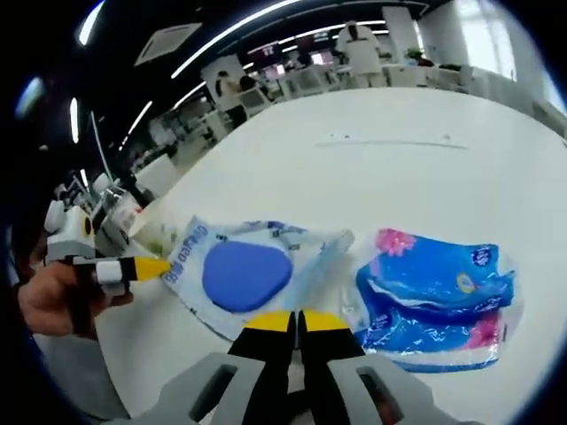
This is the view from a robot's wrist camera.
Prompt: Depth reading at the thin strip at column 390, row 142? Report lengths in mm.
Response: 266 mm

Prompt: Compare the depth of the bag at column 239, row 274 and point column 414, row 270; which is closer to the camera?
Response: point column 414, row 270

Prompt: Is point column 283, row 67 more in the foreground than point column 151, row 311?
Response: no

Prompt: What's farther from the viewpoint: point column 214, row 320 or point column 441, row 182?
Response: point column 441, row 182

